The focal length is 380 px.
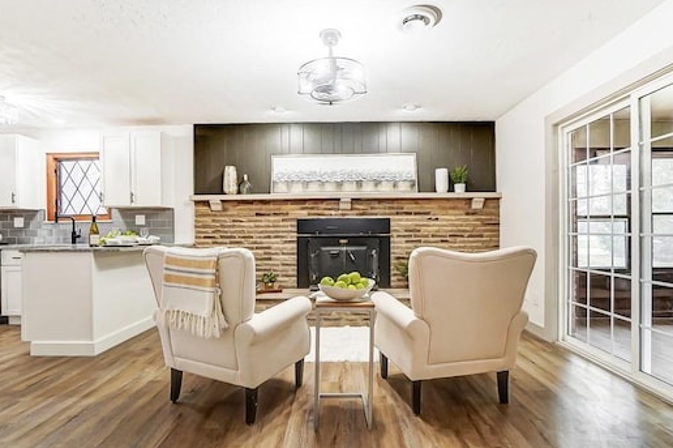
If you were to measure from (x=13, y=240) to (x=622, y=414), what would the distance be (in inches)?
259

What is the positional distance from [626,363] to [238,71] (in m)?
3.77

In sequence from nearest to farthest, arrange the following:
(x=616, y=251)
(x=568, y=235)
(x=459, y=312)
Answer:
(x=459, y=312), (x=616, y=251), (x=568, y=235)

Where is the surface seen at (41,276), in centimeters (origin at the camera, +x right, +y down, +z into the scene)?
(-246, 44, 316)

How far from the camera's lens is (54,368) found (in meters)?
2.83

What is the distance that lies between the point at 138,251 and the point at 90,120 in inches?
84.3

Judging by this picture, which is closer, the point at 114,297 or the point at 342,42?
the point at 342,42

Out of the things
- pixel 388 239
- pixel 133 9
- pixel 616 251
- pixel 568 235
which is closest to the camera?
pixel 133 9

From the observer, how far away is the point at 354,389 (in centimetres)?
241

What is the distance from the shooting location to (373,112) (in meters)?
4.62

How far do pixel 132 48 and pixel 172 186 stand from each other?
7.79 feet

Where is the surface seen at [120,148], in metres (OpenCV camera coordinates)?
(-2.67, -0.93, 4.73)

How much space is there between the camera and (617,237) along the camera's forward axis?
282cm

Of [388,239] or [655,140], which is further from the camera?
[388,239]

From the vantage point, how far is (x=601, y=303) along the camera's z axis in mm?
3005

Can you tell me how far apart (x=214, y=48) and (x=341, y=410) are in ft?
8.76

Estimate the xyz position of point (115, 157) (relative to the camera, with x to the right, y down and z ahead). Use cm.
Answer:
(-273, -82, 473)

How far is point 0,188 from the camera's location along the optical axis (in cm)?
463

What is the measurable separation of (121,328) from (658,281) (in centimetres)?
426

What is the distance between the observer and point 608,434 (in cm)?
183

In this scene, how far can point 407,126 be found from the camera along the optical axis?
5.02 m

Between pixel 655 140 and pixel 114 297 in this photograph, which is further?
pixel 114 297

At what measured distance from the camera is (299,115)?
4.70 m
